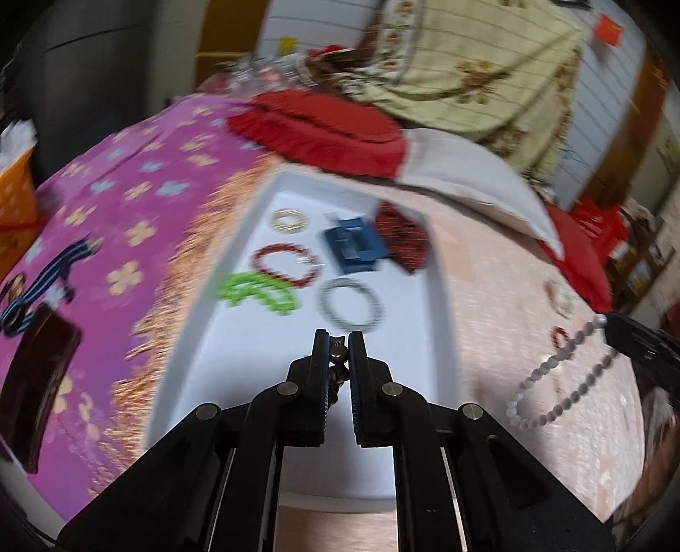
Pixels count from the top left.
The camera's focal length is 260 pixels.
* **farther from camera (the spot at (219, 108) vs the spot at (259, 179)):** spot at (219, 108)
* **distance from the spot at (455, 158) to the spot at (305, 382) (centimetres):** 51.9
* **est. distance the spot at (219, 108) to the spot at (177, 286) (centimetres):** 53.5
